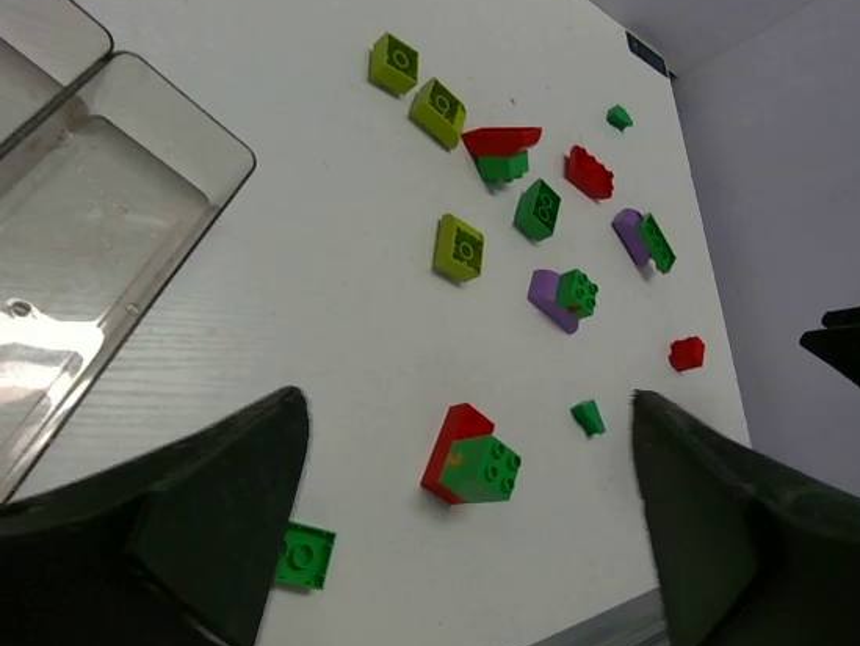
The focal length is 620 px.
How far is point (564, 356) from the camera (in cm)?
56.7
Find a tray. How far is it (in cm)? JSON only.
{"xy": [143, 156], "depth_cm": 33.9}
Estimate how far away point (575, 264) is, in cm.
61.7
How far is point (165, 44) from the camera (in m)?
0.362
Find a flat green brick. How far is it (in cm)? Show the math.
Location: (309, 555)
Endpoints: (296, 589), (312, 527)
Apparent size = √((312 − 296)² + (589 − 527)²) = 64 px
Physical size ≈ 3.4 cm
Depth = focal length × physical size ÷ apparent size = 620 × 3.4 ÷ 64 = 32.9 cm
